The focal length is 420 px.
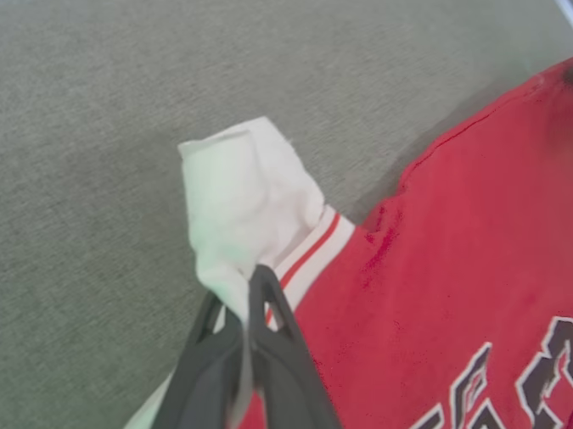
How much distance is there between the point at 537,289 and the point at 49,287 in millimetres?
265

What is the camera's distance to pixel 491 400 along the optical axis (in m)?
0.220

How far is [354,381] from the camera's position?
17.5 cm

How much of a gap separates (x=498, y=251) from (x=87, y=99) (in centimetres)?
23.3

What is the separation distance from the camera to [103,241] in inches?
6.28

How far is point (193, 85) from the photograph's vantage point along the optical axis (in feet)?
0.625

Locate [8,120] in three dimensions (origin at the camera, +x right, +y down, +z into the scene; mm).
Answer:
(-111, -38, 155)

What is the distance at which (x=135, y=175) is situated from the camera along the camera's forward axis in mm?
174

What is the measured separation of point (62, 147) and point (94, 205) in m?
0.028

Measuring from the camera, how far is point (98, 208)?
0.164 m

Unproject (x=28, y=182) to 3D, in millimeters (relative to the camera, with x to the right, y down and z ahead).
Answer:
(-101, -12, 154)

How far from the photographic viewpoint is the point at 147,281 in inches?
6.36

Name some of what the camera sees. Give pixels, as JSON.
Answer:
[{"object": "white sleeve", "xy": [242, 195]}]

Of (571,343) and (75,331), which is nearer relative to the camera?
(75,331)

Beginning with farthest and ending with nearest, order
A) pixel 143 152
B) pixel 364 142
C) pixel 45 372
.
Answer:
1. pixel 364 142
2. pixel 143 152
3. pixel 45 372

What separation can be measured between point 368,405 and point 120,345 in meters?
0.104

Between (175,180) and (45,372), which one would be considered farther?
(175,180)

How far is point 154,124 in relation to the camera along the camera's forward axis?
182 mm
